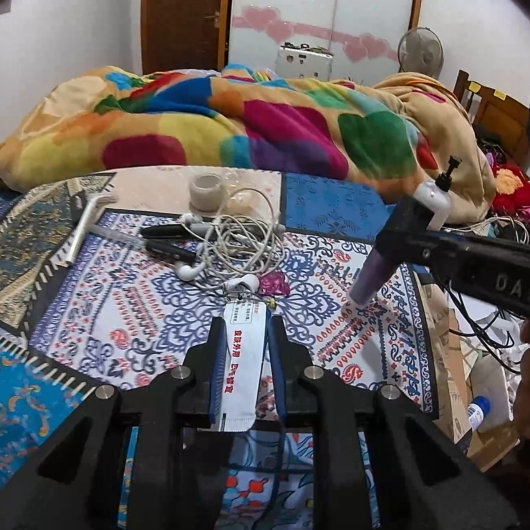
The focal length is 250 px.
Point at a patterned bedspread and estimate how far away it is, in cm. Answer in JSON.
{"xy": [334, 326], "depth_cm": 17.3}
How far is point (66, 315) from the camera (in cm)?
16.0
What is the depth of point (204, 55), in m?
1.81
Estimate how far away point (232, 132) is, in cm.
34.1
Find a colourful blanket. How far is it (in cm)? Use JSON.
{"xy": [248, 128], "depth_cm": 34.6}
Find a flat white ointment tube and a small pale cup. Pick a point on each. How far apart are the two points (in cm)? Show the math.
Flat white ointment tube: pixel (241, 361), depth ~ 10.1 cm
Small pale cup: pixel (207, 191), depth ~ 22.7 cm
Offset in the image plane ~ 11.4 cm
Depth offset = 22.7 - 10.1 = 12.6 cm
Total distance = sqrt(offset in the image plane**2 + depth offset**2) = sqrt(11.4**2 + 12.6**2) = 17.0 cm
